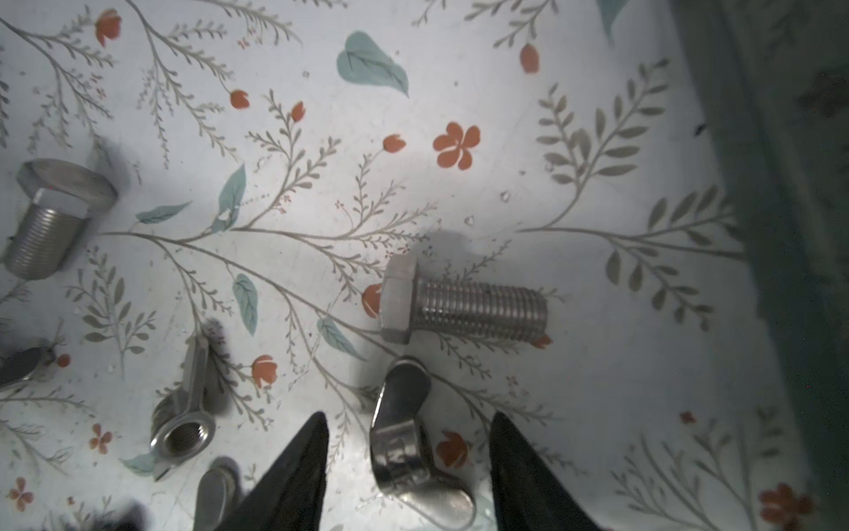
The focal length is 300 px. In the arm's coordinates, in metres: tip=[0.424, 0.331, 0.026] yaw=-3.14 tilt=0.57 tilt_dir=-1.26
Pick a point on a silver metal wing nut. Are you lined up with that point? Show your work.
Silver metal wing nut: at (404, 440)
Spot straight below the gripper: (405, 428)
Gap right in the image ≈ -0.001 m
Gap up in the image ≈ -0.003 m
Image right, in the arm's axes = (cos(yaw), sin(yaw)) = (cos(-3.14), sin(-3.14)) = (-1.000, -0.002)
Image up, in the arm's axes = (-sin(yaw), cos(yaw)) = (0.002, -1.000)
Move = gap right × image right + gap up × image up = -0.001 × (-1.000, -0.002) + (-0.003) × (0.002, -1.000) = (0.001, 0.003) m
New position = tip + move = (0.424, 0.331) + (0.001, 0.003) = (0.425, 0.334) m
Distance to move = √(0.001² + 0.003²) = 0.003 m
Lined up (within 0.02 m)? 0.003 < 0.02, so yes
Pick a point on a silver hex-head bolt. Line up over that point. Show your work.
Silver hex-head bolt: at (464, 305)
Spot straight below the gripper: (405, 428)
Gap right in the image ≈ 0.018 m
Gap up in the image ≈ 0.037 m
Image right, in the arm's axes = (cos(yaw), sin(yaw)) = (cos(-3.14), sin(-3.14)) = (-1.000, -0.002)
Image up, in the arm's axes = (-sin(yaw), cos(yaw)) = (0.002, -1.000)
Move = gap right × image right + gap up × image up = 0.018 × (-1.000, -0.002) + 0.037 × (0.002, -1.000) = (-0.018, -0.037) m
New position = tip + move = (0.424, 0.331) + (-0.018, -0.037) = (0.406, 0.294) m
Distance to move = √((-0.018)² + (-0.037)²) = 0.041 m
Lined up already (within 0.02 m)? 0.041 ≥ 0.02, so no
